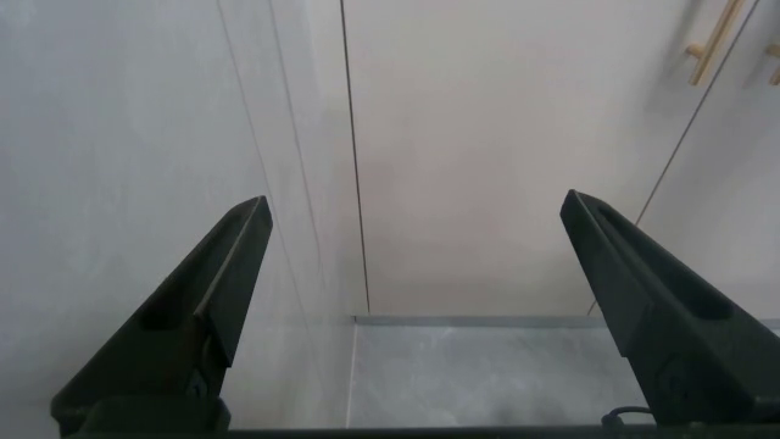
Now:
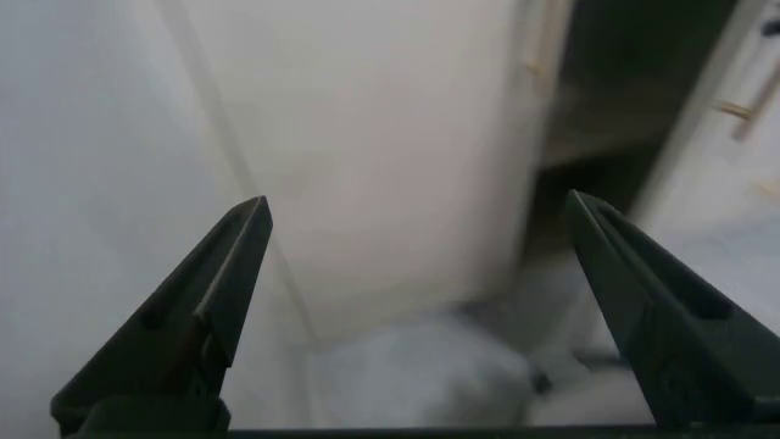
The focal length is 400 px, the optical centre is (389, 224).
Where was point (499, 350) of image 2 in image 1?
[561, 384]
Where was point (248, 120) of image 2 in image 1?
[373, 51]
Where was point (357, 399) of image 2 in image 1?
[397, 387]
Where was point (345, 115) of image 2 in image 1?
[470, 69]
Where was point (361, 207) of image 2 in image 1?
[457, 179]
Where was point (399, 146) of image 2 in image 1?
[516, 119]
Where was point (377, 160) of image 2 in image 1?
[489, 129]
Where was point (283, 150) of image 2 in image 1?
[397, 94]
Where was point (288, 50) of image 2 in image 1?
out of view
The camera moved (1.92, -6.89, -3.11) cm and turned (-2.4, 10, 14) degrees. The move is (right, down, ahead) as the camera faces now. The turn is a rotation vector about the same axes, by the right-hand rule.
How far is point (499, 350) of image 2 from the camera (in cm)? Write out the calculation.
Match in image 1: (561, 384)
Lens distortion: small
With the camera's turn undone = (561, 384) rotated by (2.4, -10, -14) degrees = (511, 321)
Parallax in y = 321 − 350 = -29 px
Pixels from centre = 321 − 224 = 97 px
Depth = (focal length × move down − pixels from centre × move ahead) / parallax = (400 × (-6.89) − 97 × (-3.11)) / (-29) = (-2756 − (-301.67)) / (-29) = -2454.33 / (-29) = 84.6 cm
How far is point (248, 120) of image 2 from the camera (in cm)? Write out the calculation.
Match in image 1: (373, 51)
Lens distortion: small
With the camera's turn undone = (373, 51) rotated by (2.4, -10, -14) degrees = (255, 43)
Parallax in y = 43 − 120 = -77 px
Pixels from centre = 43 − 224 = -181 px
Depth = (focal length × move down − pixels from centre × move ahead) / parallax = (400 × (-6.89) − (-181) × (-3.11)) / (-77) = (-2756 − 562.91) / (-77) = -3318.91 / (-77) = 43.1 cm
